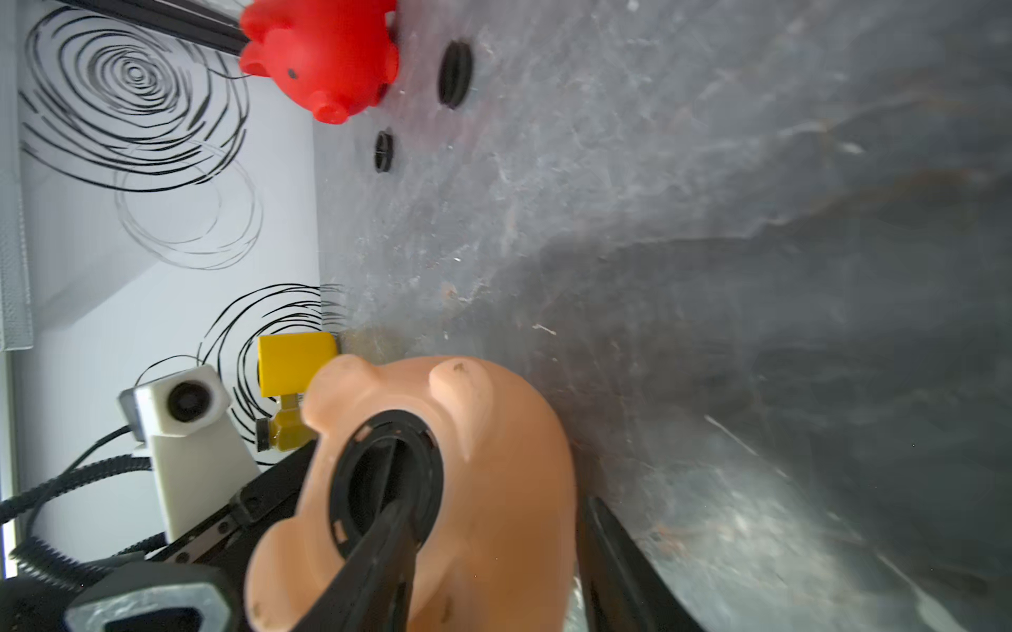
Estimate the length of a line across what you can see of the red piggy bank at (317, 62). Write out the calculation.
Actual size ≈ 12.6 cm
Endpoints: (239, 62), (398, 62)
Size in the image = 398 - 239 = 159 px
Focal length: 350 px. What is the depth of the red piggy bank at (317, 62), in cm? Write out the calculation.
Depth = focal length · actual size / size in the image = 350 · 12.6 / 159 = 27.7 cm
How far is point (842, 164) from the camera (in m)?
0.086
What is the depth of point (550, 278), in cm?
16.8
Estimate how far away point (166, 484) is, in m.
0.190
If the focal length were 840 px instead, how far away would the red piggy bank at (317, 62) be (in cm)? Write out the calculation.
Depth = focal length · actual size / size in the image = 840 · 12.6 / 159 = 66.6 cm
